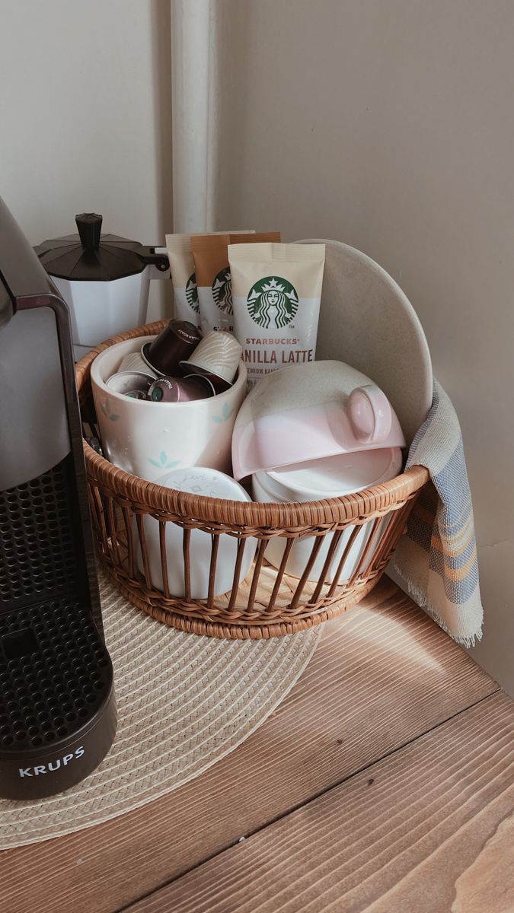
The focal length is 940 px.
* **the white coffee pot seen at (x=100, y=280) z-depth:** 78.1 cm
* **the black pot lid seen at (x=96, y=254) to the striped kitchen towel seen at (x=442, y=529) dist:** 37.3 cm
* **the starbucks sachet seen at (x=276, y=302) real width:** 7.0 cm
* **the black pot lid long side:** 11.4 cm
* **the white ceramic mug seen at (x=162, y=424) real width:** 10.3 cm
